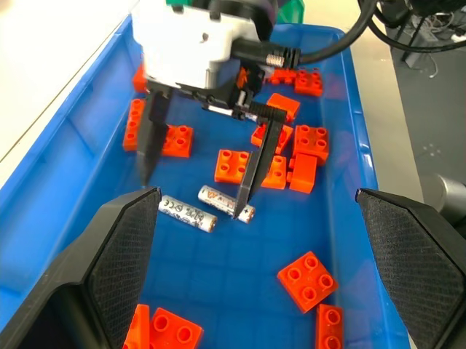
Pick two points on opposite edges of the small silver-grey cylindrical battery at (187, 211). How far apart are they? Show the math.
True size ≈ 1.3 cm
Edge pixels: (183, 222), (190, 206)
Apparent size = sqrt((190 - 183)^2 + (222 - 206)^2) = 17 px
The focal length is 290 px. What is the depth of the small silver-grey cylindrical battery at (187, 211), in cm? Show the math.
Distance = focal length * true size / apparent size = 290 * 1.3 / 17 = 22.2 cm
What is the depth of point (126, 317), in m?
0.070
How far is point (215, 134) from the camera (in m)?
0.272
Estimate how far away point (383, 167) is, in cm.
25.8
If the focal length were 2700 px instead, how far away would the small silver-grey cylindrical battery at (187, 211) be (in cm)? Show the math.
Distance = focal length * true size / apparent size = 2700 * 1.3 / 17 = 206.5 cm
